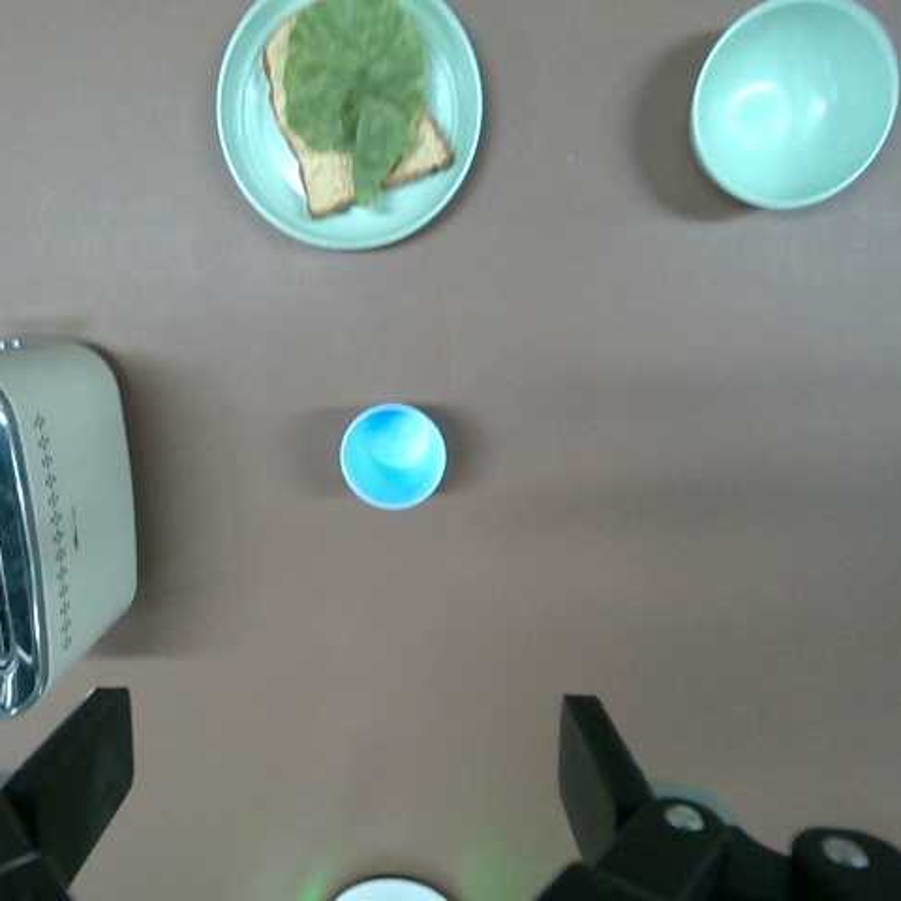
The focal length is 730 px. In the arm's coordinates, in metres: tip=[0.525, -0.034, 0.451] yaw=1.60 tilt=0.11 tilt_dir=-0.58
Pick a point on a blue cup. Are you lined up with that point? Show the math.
Blue cup: pixel (393, 449)
Where the gripper would land: (413, 438)
Offset right in the picture: about -0.017 m
Offset up in the picture: about -0.009 m
Picture right, in the arm's axes = (cos(yaw), sin(yaw)) = (cos(1.60), sin(1.60)) = (-0.029, 1.000)
Picture up, in the arm's axes = (-sin(yaw), cos(yaw)) = (-1.000, -0.029)
Move = offset right * picture right + offset up * picture up = -0.017 * (-0.029, 1.000) + (-0.009) * (-1.000, -0.029) = (0.009, -0.017) m
New position = tip + move = (0.525, -0.034) + (0.009, -0.017) = (0.534, -0.051) m
Length of the move = sqrt(0.009^2 + (-0.017)^2) = 0.019 m
Lined up (within 0.02 m)? 0.019 < 0.02, so yes
